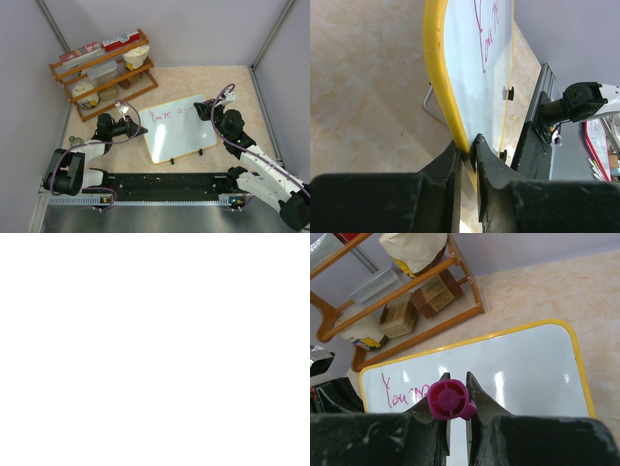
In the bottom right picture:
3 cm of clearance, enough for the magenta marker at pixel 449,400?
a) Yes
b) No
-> a)
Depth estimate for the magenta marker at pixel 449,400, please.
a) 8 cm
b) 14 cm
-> a)
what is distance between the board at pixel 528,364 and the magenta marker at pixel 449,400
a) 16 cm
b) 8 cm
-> a)
